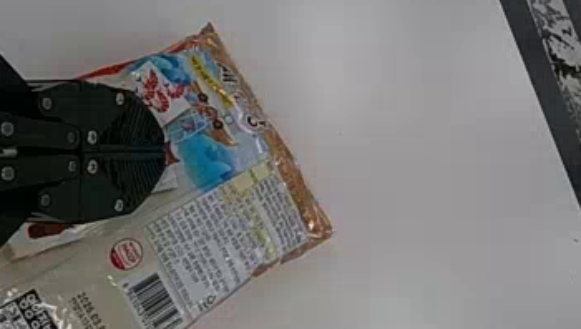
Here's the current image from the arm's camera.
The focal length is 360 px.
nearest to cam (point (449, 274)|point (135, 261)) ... point (135, 261)
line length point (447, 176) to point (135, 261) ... 0.295 metres
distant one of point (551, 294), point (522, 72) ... point (522, 72)
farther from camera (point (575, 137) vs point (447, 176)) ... point (575, 137)
